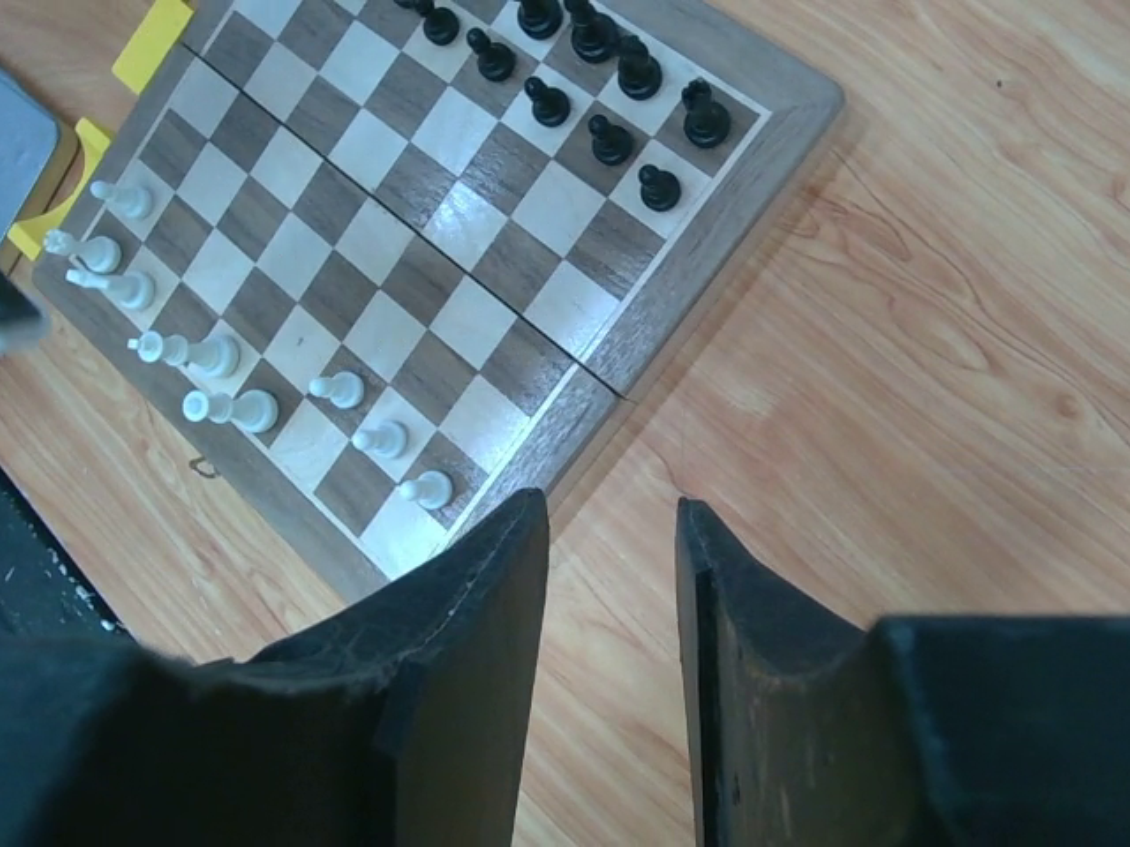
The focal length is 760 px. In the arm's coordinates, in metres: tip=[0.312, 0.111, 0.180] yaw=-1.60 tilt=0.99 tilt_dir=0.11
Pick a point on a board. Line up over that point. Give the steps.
Board: pixel (394, 233)
Going straight down, the gripper lands at: (717, 500)
Gap right in the image ~ -0.134 m
Gap up in the image ~ 0.116 m
Image right, in the arm's axes = (cos(yaw), sin(yaw)) = (cos(-1.60), sin(-1.60)) = (-0.029, -1.000)
Image up, in the arm's axes = (-sin(yaw), cos(yaw)) = (1.000, -0.029)
Move = gap right * image right + gap up * image up = -0.134 * (-0.029, -1.000) + 0.116 * (1.000, -0.029) = (0.120, 0.131) m
New position = tip + move = (0.312, 0.111) + (0.120, 0.131) = (0.432, 0.242) m
Distance to move = sqrt(0.120**2 + 0.131**2) = 0.178 m
Lined up already (within 0.02 m)? 0.178 >= 0.02, so no
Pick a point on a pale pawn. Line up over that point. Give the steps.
Pale pawn: pixel (129, 198)
Going straight down, the gripper lands at: (717, 500)
Gap right in the image ~ -0.273 m
Gap up in the image ~ 0.145 m
Image right, in the arm's axes = (cos(yaw), sin(yaw)) = (cos(-1.60), sin(-1.60)) = (-0.029, -1.000)
Image up, in the arm's axes = (-sin(yaw), cos(yaw)) = (1.000, -0.029)
Move = gap right * image right + gap up * image up = -0.273 * (-0.029, -1.000) + 0.145 * (1.000, -0.029) = (0.153, 0.269) m
New position = tip + move = (0.312, 0.111) + (0.153, 0.269) = (0.465, 0.380) m
Distance to move = sqrt(0.153**2 + 0.269**2) = 0.309 m
Lined up already (within 0.02 m)? 0.309 >= 0.02, so no
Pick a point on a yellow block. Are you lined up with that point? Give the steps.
Yellow block: pixel (129, 69)
Going straight down, the gripper lands at: (717, 500)
Gap right in the image ~ -0.285 m
Gap up in the image ~ 0.216 m
Image right, in the arm's axes = (cos(yaw), sin(yaw)) = (cos(-1.60), sin(-1.60)) = (-0.029, -1.000)
Image up, in the arm's axes = (-sin(yaw), cos(yaw)) = (1.000, -0.029)
Move = gap right * image right + gap up * image up = -0.285 * (-0.029, -1.000) + 0.216 * (1.000, -0.029) = (0.224, 0.279) m
New position = tip + move = (0.312, 0.111) + (0.224, 0.279) = (0.536, 0.390) m
Distance to move = sqrt(0.224**2 + 0.279**2) = 0.358 m
Lined up (within 0.02 m)? 0.358 >= 0.02, so no
